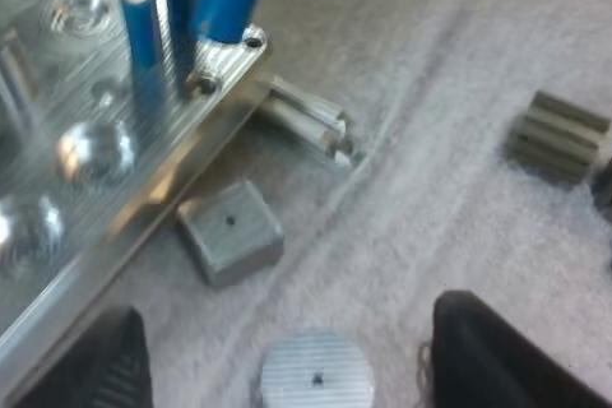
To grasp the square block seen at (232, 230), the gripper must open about 4.3 centimetres.
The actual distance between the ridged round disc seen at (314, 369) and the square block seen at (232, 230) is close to 7.6 centimetres.
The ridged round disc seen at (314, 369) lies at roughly 34.0 centimetres from the camera.
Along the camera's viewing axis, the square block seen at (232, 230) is 37.8 centimetres out.
